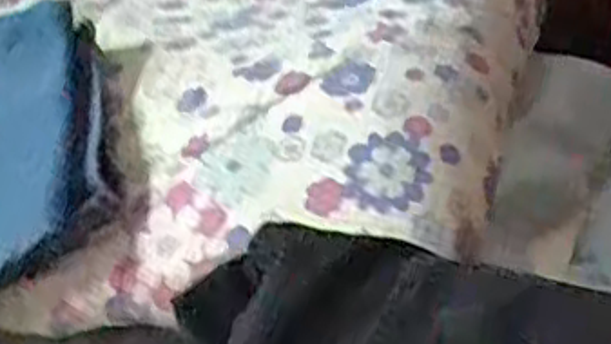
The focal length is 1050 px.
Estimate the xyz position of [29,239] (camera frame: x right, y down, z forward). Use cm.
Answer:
(-17.6, 4.3, 66.1)

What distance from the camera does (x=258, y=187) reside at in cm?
64.3

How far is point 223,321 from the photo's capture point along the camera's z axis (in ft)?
1.83

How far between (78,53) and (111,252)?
0.15 meters

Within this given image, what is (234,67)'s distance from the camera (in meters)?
0.71

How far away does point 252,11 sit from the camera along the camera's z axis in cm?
79.7

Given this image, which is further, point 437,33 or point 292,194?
point 437,33

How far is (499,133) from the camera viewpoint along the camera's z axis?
73.4cm

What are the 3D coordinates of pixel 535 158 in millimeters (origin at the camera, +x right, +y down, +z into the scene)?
(173, -10, 806)

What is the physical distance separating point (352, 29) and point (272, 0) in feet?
0.36

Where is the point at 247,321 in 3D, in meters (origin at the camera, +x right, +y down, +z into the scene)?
(-0.031, 0.080, 0.558)

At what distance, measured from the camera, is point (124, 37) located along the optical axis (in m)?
0.76

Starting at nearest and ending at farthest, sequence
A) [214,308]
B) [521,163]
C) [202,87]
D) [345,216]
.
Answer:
1. [214,308]
2. [345,216]
3. [202,87]
4. [521,163]

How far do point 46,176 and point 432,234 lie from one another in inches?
9.71

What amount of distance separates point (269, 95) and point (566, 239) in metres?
0.25

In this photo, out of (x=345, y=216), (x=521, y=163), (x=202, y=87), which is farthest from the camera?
(x=521, y=163)

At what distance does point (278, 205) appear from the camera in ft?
2.08

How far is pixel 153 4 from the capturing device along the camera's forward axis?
84.9 centimetres

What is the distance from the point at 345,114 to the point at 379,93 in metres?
0.03

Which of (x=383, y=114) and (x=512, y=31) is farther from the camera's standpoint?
(x=512, y=31)

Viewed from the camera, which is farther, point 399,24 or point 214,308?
point 399,24

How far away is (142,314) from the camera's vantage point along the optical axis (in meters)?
0.65

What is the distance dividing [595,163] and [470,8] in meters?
0.22
